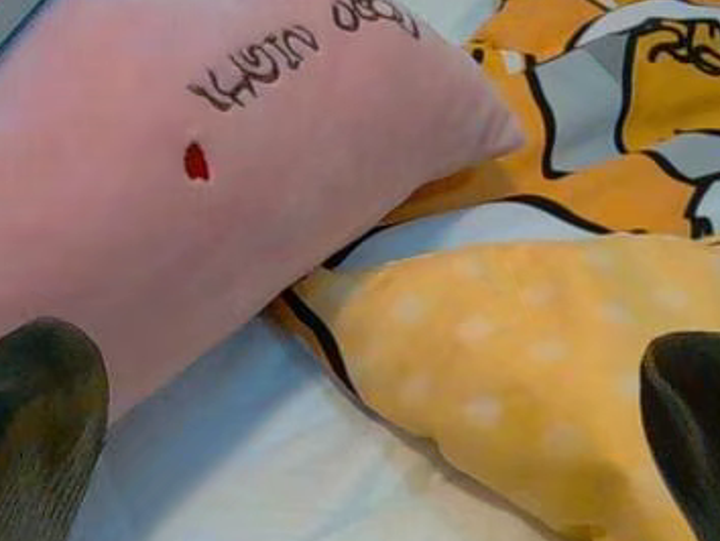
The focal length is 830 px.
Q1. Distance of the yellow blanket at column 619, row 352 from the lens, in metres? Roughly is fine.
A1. Depth: 0.24 m.

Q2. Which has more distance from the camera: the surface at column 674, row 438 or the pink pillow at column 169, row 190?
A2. That would be the pink pillow at column 169, row 190.

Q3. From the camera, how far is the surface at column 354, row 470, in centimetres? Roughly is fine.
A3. It's 26 cm away.

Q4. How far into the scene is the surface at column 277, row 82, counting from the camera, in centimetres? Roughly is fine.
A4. Roughly 25 cm.

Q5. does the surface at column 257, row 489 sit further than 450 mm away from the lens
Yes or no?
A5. No

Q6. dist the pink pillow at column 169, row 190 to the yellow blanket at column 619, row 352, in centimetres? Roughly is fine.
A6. About 13 cm.

